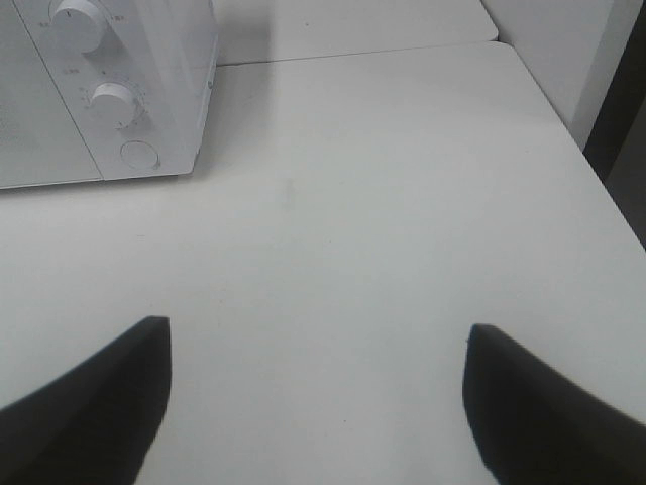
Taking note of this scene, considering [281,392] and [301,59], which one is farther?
[301,59]

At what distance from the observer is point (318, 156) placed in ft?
1.820

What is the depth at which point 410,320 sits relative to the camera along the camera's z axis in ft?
1.316

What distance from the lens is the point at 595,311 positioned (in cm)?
39.8

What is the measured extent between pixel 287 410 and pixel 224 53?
21.32 inches

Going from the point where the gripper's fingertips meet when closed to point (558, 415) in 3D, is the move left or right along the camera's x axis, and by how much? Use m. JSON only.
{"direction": "right", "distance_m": 0.036}

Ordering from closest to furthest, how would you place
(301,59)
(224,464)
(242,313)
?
(224,464), (242,313), (301,59)

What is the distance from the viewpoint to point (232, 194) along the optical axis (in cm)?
52.1

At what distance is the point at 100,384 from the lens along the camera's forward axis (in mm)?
90

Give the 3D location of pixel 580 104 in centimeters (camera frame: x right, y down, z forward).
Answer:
(27.8, -12.8, 54.9)

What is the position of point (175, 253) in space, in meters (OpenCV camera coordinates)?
(-0.137, 0.028, 0.469)

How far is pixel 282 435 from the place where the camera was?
34.6 centimetres

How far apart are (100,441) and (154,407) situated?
1.06 inches

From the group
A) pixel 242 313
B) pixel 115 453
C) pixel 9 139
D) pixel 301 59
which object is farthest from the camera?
pixel 301 59

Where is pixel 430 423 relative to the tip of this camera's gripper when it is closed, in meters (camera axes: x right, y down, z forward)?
(0.068, 0.097, 0.228)

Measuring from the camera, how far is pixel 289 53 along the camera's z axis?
717 millimetres

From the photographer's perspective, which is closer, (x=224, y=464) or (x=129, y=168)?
(x=224, y=464)

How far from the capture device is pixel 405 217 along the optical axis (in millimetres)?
480

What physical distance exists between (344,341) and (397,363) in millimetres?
43

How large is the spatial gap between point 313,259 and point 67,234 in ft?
0.805

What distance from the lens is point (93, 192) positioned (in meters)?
0.536

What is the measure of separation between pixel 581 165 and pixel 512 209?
0.335 ft

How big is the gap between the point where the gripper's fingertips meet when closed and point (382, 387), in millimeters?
263

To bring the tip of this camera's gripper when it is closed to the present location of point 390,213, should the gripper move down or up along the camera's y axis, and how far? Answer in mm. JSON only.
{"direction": "up", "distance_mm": 48}

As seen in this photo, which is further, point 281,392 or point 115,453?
point 281,392

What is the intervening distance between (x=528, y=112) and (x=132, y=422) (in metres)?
0.581

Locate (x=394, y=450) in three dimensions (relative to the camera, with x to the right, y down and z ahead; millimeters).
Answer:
(47, 149, 334)
